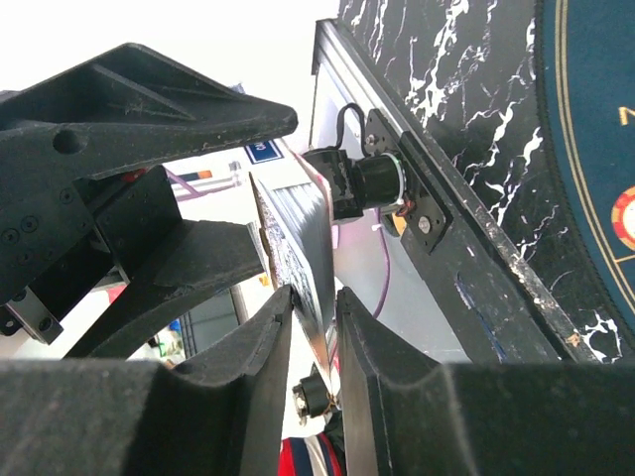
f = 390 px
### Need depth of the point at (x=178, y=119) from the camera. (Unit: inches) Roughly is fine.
6 inches.

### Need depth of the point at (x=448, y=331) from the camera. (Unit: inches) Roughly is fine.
18 inches.

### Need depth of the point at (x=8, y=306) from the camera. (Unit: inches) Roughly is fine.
6 inches.

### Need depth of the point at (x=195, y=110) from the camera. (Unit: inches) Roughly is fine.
6 inches.

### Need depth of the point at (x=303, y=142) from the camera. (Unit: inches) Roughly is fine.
32 inches.

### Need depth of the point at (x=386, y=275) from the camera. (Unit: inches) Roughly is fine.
23 inches.

